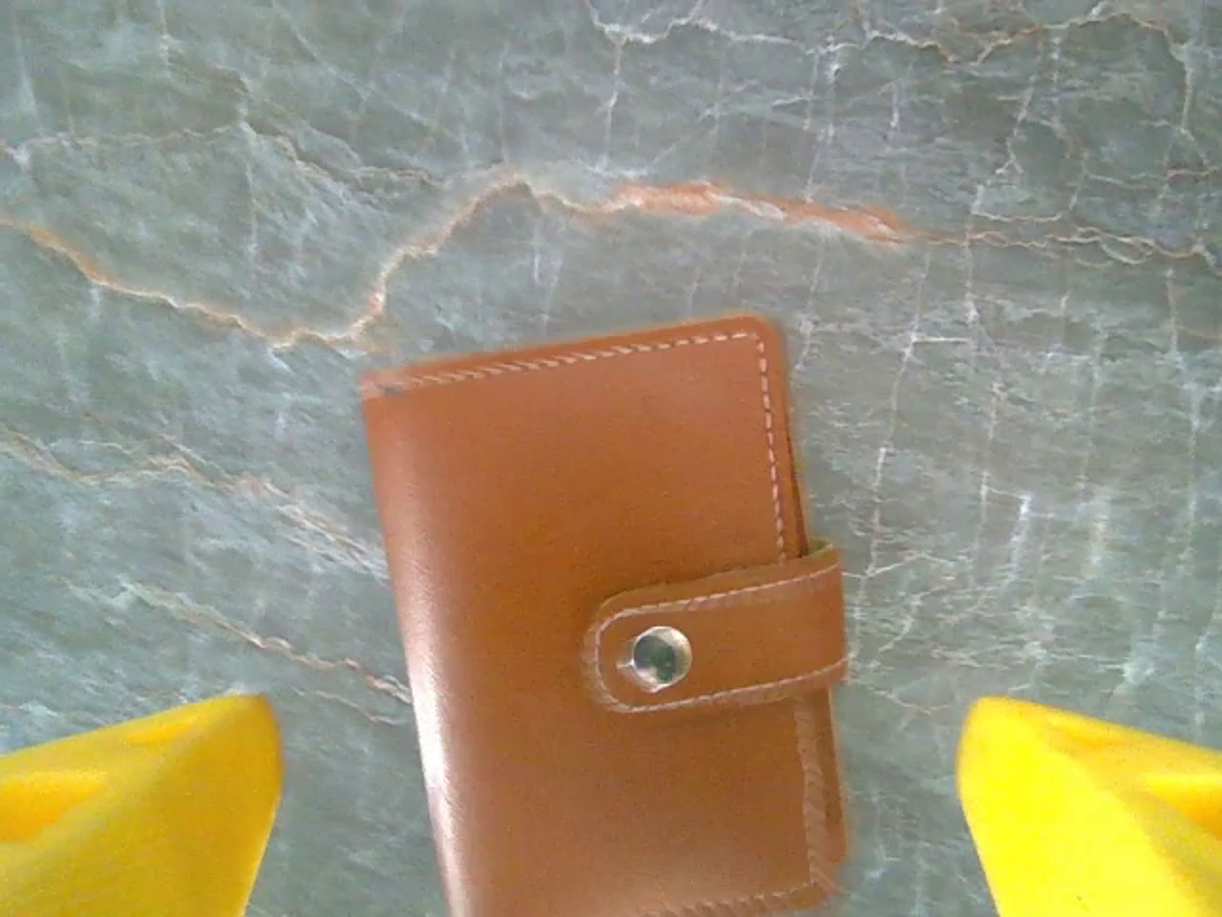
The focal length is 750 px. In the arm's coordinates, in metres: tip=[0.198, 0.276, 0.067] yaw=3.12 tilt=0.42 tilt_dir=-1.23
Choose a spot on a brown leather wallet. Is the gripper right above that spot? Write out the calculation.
Brown leather wallet: at (621, 610)
Where the gripper would land: (646, 663)
Error right in the picture ≈ -0.004 m
Error up in the picture ≈ 0.009 m
Picture right, in the arm's axes = (cos(yaw), sin(yaw)) = (cos(3.12), sin(3.12)) = (-1.000, 0.022)
Picture up, in the arm's axes = (-sin(yaw), cos(yaw)) = (-0.022, -1.000)
Move = error right × picture right + error up × picture up = -0.004 × (-1.000, 0.022) + 0.009 × (-0.022, -1.000) = (0.004, -0.009) m
Goal = tip + move = (0.198, 0.276) + (0.004, -0.009) = (0.202, 0.267) m
Length of the move = √(0.004² + (-0.009)²) = 0.010 m
Lined up (within 0.02 m)? 0.010 < 0.02, so yes
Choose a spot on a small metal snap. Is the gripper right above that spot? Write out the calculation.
Small metal snap: at (659, 654)
Where the gripper would land: (646, 663)
Error right in the picture ≈ 0.002 m
Error up in the picture ≈ 0.002 m
Picture right, in the arm's axes = (cos(yaw), sin(yaw)) = (cos(3.12), sin(3.12)) = (-1.000, 0.022)
Picture up, in the arm's axes = (-sin(yaw), cos(yaw)) = (-0.022, -1.000)
Move = error right × picture right + error up × picture up = 0.002 × (-1.000, 0.022) + 0.002 × (-0.022, -1.000) = (-0.002, -0.002) m
Goal = tip + move = (0.198, 0.276) + (-0.002, -0.002) = (0.196, 0.274) m
Length of the move = √((-0.002)² + (-0.002)²) = 0.003 m
Lined up (within 0.02 m)? 0.003 < 0.02, so yes
